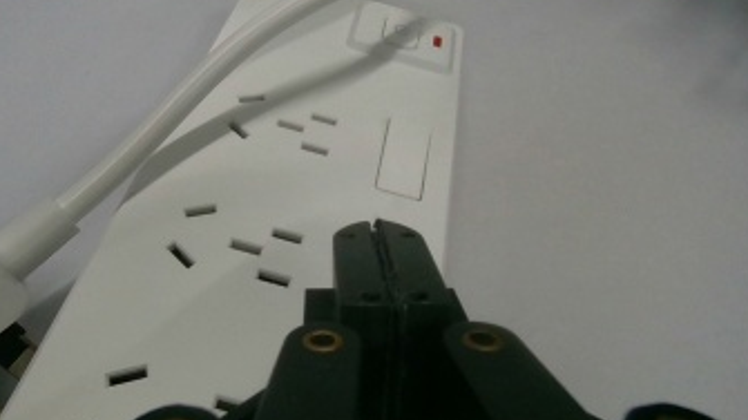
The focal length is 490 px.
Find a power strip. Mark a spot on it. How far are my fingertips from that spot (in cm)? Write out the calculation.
Where the fingertips would meet: pixel (365, 267), depth: about 11.4 cm
Power strip: pixel (311, 148), depth: about 14.3 cm
Ahead = object depth - fingertip depth = 14.3 - 11.4 = 2.9 cm
Right of the fingertips: about -1.3 cm
Down from the fingertips: about -3.3 cm
Distance = sqrt(ahead^2 + right^2 + down^2) = sqrt(2.9^2 + (-1.3)^2 + (-3.3)^2) = 4.6 cm
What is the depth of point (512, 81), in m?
0.214
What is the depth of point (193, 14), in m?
0.204
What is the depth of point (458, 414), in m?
0.067
